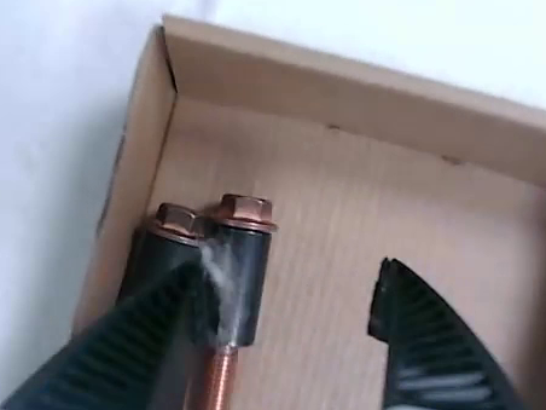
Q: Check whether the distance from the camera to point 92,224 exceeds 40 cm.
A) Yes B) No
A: B) No
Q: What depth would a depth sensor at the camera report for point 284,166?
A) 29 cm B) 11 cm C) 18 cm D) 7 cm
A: C) 18 cm
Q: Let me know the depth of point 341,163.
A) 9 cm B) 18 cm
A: B) 18 cm
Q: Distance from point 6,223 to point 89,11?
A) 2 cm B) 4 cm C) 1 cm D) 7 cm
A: D) 7 cm
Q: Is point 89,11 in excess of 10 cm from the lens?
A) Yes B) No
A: A) Yes
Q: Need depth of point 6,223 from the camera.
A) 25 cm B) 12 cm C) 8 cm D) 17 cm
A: D) 17 cm
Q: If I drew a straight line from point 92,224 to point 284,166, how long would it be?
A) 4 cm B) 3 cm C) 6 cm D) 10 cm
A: C) 6 cm
